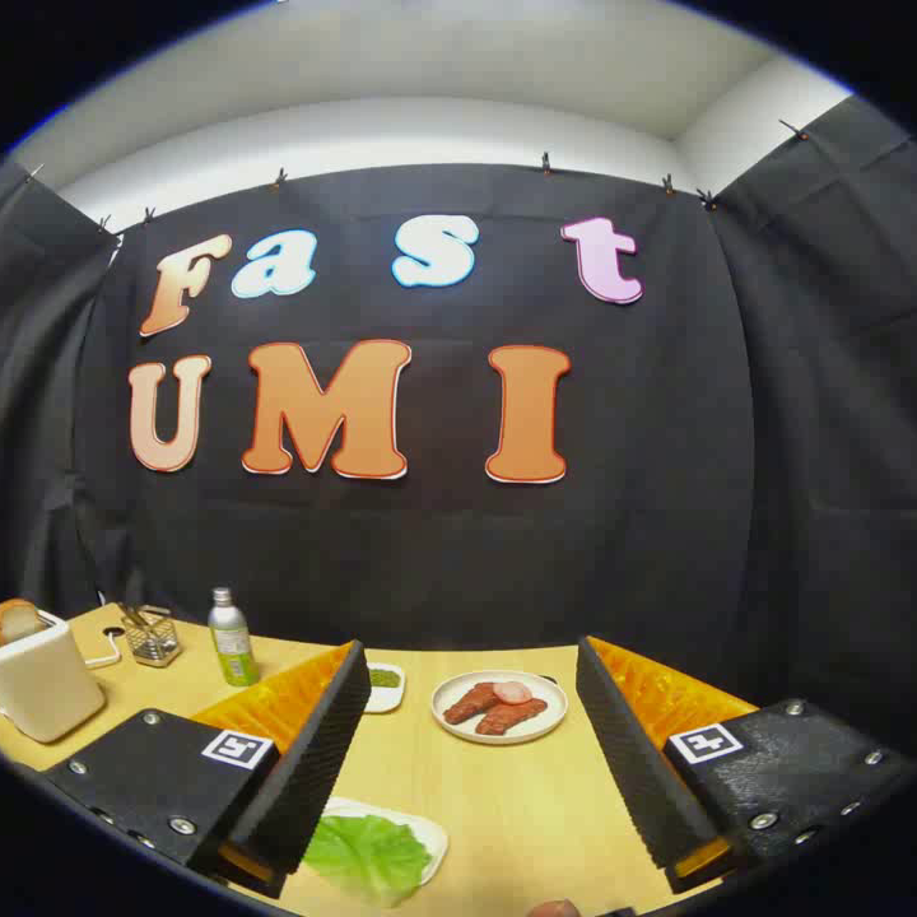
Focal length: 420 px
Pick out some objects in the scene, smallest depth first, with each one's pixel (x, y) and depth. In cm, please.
green labelled bottle: [228, 627]; 50.6 cm
metal wire rack: [157, 645]; 50.8 cm
brown cooked meat: [482, 697]; 51.5 cm
white round plate: [450, 690]; 55.7 cm
orange letter: [185, 273]; 79.2 cm
blue letter: [279, 263]; 79.2 cm
orange letter: [361, 396]; 79.4 cm
blue letter: [436, 250]; 79.5 cm
pink letter: [599, 246]; 80.4 cm
orange letter: [157, 455]; 80.8 cm
orange letter: [525, 454]; 80.9 cm

